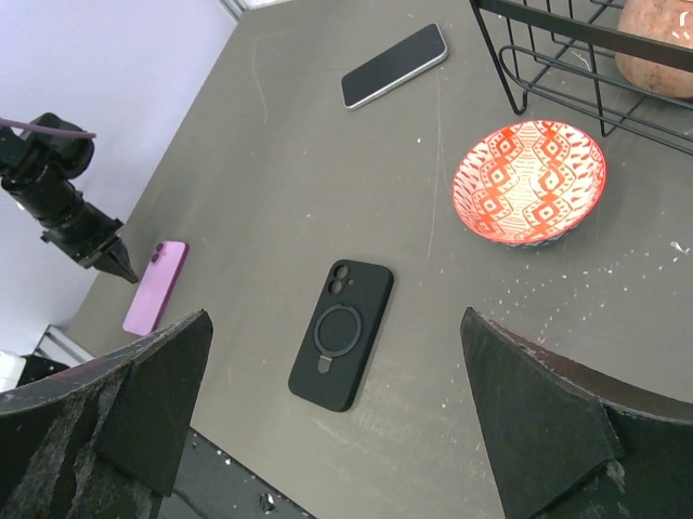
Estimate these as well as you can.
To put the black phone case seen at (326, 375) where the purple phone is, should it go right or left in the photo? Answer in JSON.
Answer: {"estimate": "left"}
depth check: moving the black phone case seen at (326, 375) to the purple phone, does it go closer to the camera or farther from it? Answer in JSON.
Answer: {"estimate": "farther"}
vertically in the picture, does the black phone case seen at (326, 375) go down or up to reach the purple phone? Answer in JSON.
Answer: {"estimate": "up"}
